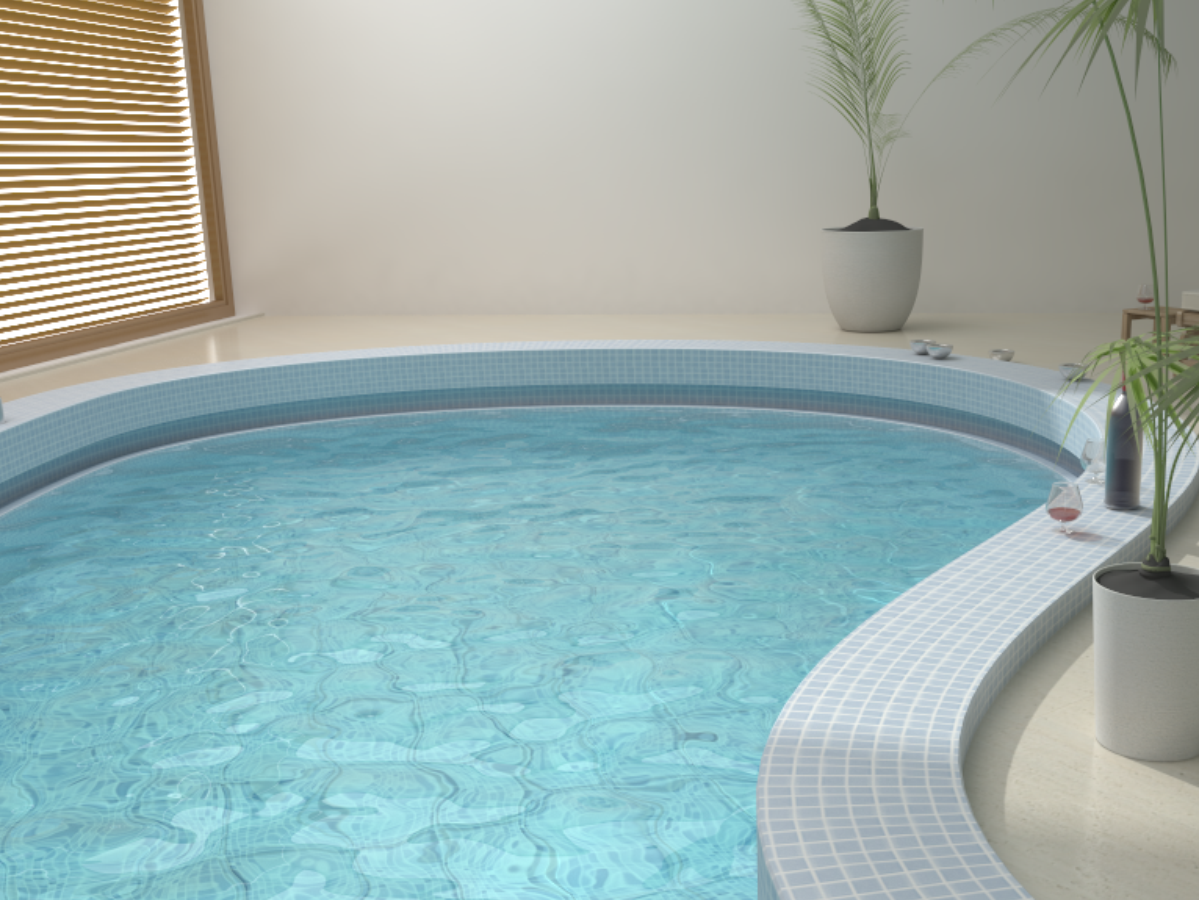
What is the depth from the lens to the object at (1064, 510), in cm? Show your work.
Edges: (1064, 481), (1064, 532)
Real size parallel to the image plane ≈ 14.3 cm
Apparent size = 532 - 481 = 51 px
Focal length ≈ 1390 px
Distance from the camera = focal length * real size / apparent size = 1390 * 14.3 / 51 = 389.7 cm
